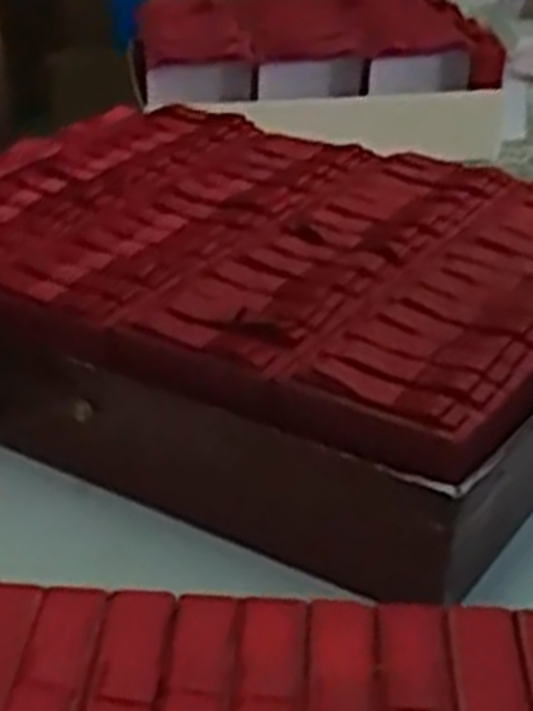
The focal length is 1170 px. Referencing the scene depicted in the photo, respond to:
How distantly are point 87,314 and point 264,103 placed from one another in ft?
1.581

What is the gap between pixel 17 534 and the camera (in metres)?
0.633

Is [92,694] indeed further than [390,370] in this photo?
No

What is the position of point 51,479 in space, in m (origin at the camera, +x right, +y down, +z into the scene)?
(-0.117, 0.067, 0.622)

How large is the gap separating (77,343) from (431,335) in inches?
6.65

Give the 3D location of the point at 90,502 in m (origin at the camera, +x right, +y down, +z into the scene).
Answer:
(-0.093, 0.078, 0.611)

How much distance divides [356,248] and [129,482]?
0.566 feet

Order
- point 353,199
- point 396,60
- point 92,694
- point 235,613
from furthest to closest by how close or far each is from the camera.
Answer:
point 396,60 > point 353,199 > point 235,613 > point 92,694

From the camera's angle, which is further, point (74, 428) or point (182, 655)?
point (74, 428)

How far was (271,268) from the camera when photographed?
1.975 feet

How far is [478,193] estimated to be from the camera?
70.7 centimetres

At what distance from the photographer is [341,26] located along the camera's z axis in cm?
100.8

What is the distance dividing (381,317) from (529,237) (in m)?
0.116

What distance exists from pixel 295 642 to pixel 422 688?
41 mm

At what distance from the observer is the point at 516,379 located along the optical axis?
1.674 ft

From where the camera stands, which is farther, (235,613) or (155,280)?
(155,280)

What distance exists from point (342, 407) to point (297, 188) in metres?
0.250

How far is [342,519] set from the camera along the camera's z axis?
515 millimetres

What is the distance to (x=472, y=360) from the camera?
1.710 ft

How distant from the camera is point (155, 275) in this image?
0.603 m

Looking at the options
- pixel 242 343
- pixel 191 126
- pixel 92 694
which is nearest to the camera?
pixel 92 694

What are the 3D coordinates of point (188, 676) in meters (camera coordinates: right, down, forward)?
(-0.023, 0.097, 0.345)

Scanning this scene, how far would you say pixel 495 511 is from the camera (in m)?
0.734
